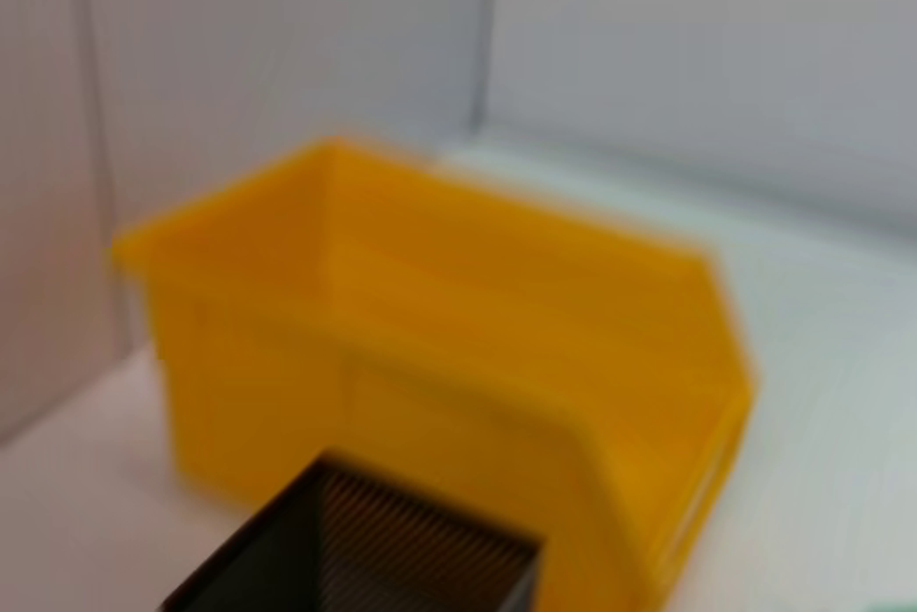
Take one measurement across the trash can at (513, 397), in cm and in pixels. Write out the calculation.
Actual size: about 24.8 cm
Edge pixels: (129, 230), (721, 488)
Size in pixels = sqrt((721 - 129)^2 + (488 - 230)^2) = 646 px
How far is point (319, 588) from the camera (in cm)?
33.9
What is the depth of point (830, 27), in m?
0.740
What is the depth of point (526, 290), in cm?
47.0
